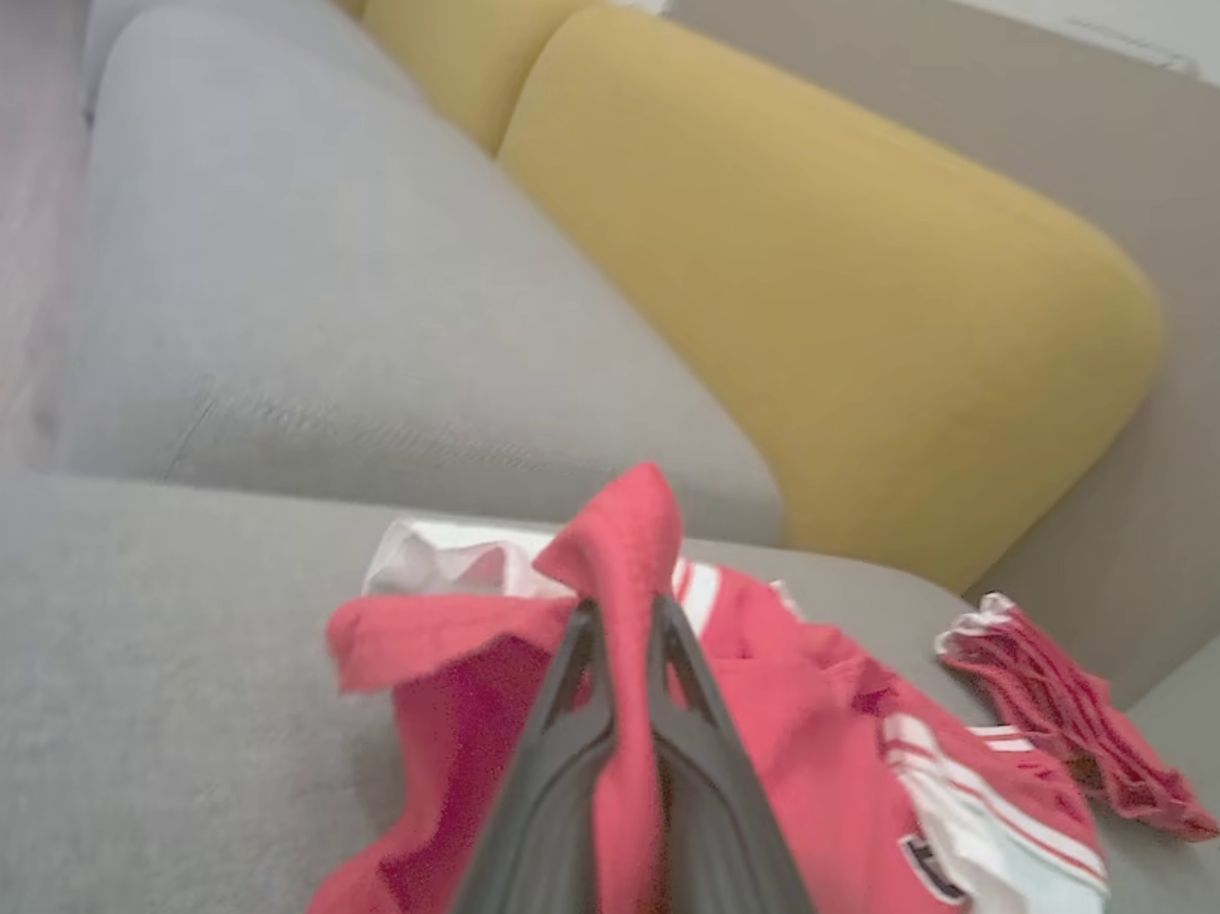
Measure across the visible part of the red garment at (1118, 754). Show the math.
Actual size ≈ 19.1 cm
Edge pixels: (960, 619), (1215, 837)
Size in pixels = √((1215 − 960)² + (837 − 619)²) = 335 px
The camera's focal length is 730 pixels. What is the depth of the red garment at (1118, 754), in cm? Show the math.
Distance = focal length × actual size / size in pixels = 730 × 19.1 / 335 = 41.6 cm
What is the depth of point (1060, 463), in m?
0.778
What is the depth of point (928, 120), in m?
1.012
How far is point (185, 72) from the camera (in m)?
0.771
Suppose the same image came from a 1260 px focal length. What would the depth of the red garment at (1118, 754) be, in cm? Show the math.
Distance = focal length × actual size / size in pixels = 1260 × 19.1 / 335 = 71.8 cm
